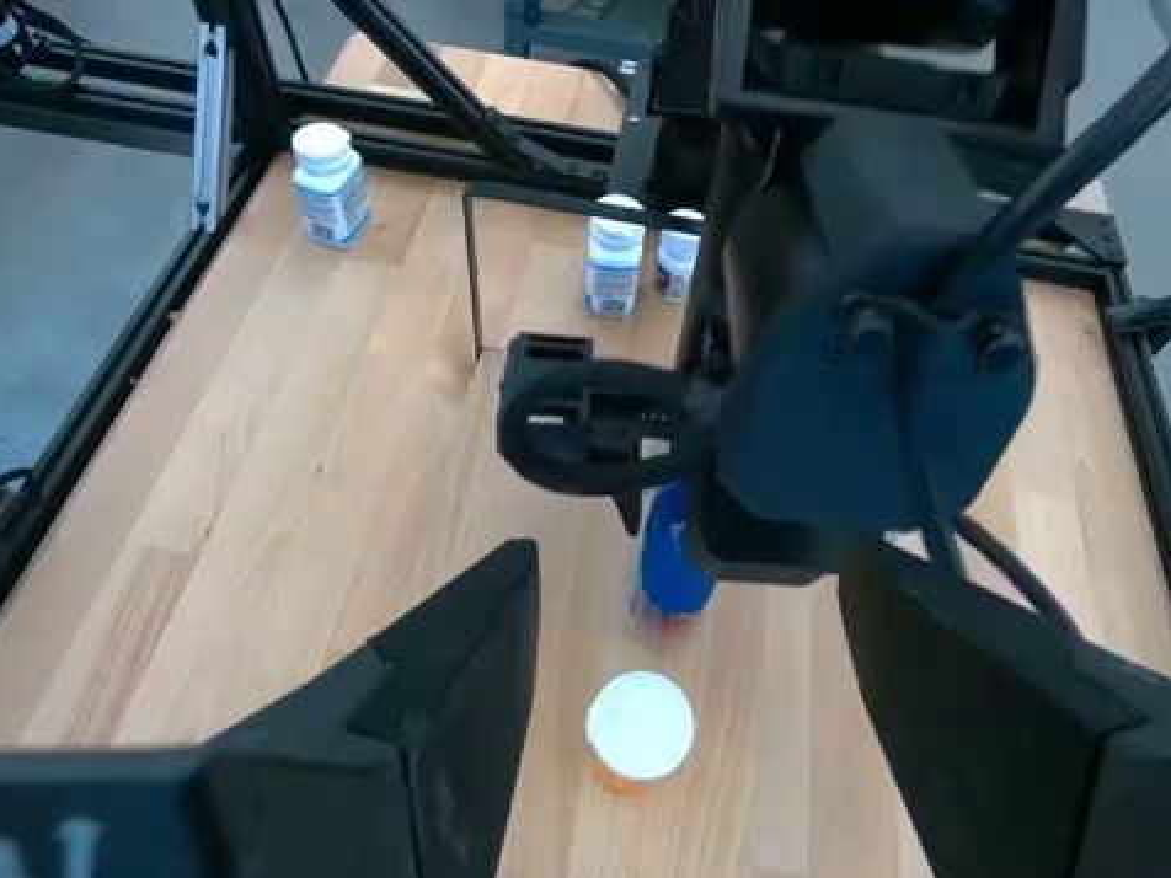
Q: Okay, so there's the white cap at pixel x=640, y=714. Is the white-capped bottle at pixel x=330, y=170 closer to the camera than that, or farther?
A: farther
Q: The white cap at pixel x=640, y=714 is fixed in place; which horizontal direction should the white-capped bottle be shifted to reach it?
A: right
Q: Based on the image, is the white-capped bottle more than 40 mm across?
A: yes
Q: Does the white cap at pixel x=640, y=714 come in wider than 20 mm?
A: yes
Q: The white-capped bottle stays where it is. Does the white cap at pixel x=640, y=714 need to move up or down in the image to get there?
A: up
